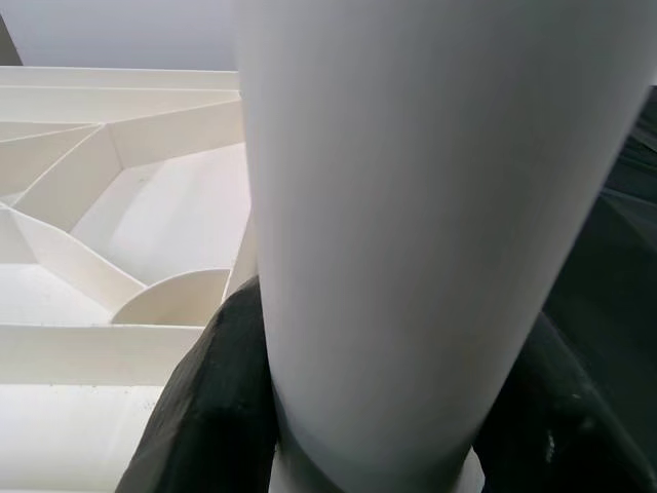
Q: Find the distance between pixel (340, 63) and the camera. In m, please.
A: 0.041 metres
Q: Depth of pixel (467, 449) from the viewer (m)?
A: 0.064 metres
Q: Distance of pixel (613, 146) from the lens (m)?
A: 0.048 metres
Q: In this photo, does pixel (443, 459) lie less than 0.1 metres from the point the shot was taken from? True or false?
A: True
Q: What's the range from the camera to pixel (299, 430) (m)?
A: 0.060 metres
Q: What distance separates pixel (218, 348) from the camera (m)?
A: 0.060 metres
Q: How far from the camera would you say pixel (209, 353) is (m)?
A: 0.060 metres
